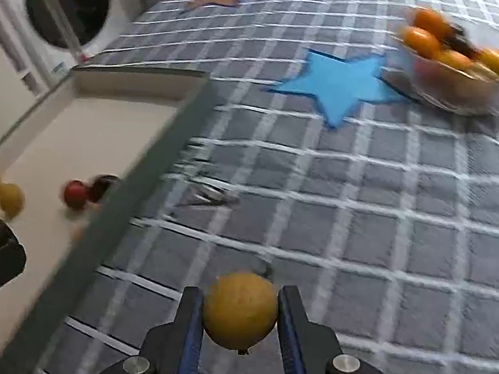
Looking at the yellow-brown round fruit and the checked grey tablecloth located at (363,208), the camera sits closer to the yellow-brown round fruit.
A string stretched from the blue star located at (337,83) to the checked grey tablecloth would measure fourteen centimetres.
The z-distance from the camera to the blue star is thirty centimetres.
